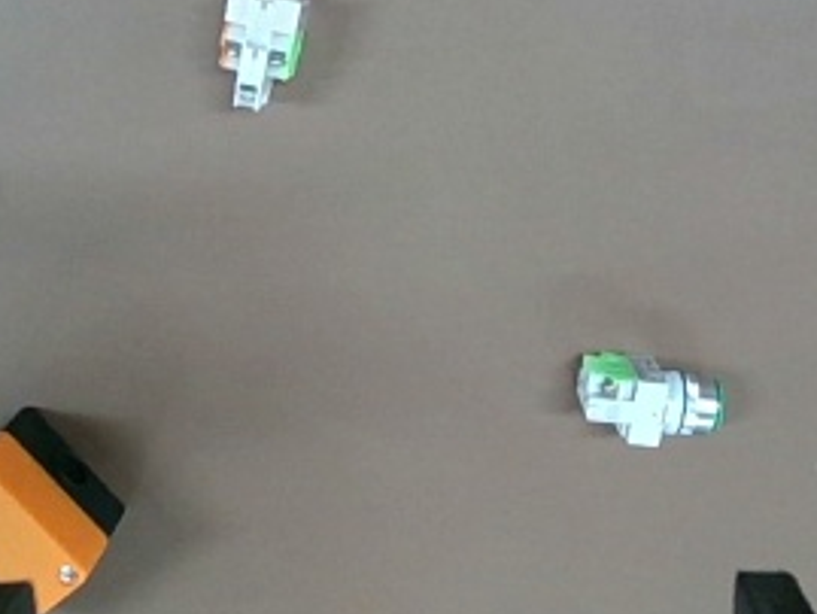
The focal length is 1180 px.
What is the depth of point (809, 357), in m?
0.546
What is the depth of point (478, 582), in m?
0.564
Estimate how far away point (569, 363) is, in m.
0.544
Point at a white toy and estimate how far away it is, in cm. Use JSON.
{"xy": [265, 10], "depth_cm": 48.5}
